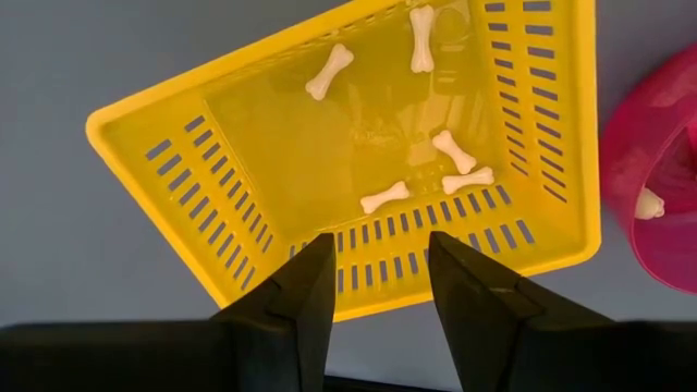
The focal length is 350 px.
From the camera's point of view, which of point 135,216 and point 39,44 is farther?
point 135,216

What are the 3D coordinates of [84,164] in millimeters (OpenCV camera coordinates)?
(-136, -16, 181)

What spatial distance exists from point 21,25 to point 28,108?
0.038 m

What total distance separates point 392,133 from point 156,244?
14.9 centimetres

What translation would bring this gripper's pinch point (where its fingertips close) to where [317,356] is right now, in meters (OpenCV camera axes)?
(-0.017, 0.016, -0.033)

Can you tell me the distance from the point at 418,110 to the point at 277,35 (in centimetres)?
8.2

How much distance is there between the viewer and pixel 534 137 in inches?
5.39

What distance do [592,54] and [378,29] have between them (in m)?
0.079

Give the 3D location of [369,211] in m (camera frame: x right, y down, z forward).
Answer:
(0.010, 0.008, 0.185)

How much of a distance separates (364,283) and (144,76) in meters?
0.136

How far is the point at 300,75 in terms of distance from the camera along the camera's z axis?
0.509 feet

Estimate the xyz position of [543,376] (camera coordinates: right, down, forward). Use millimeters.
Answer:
(30, 28, 54)

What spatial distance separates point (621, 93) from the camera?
0.156m

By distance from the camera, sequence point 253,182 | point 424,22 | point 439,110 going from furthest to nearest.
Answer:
1. point 253,182
2. point 439,110
3. point 424,22

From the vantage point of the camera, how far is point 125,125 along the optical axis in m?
0.119

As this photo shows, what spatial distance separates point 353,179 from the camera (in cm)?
17.9

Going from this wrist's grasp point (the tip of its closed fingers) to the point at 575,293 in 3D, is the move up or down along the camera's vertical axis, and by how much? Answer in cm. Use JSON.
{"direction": "down", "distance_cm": 4.1}

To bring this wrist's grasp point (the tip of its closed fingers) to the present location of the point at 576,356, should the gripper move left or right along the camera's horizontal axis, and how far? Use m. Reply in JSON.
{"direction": "right", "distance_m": 0.020}

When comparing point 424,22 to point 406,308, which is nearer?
point 424,22

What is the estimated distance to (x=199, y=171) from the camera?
0.154 meters

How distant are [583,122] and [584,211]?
35 millimetres

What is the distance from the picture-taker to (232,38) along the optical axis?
0.150 meters

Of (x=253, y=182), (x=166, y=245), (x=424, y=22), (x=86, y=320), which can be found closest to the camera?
(x=424, y=22)

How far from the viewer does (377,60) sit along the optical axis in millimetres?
151

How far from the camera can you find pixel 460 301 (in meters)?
0.083

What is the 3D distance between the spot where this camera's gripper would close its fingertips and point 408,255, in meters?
0.059

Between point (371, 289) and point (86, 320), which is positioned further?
point (86, 320)
